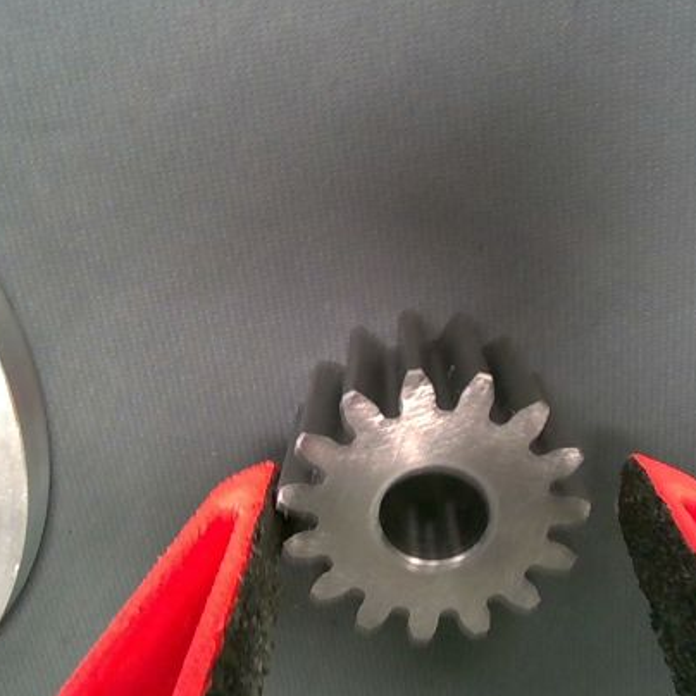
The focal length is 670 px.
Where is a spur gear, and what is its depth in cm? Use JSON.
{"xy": [435, 543], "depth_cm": 9.1}
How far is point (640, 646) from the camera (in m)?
0.12
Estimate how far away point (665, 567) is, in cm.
8.2
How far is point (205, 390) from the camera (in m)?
0.11
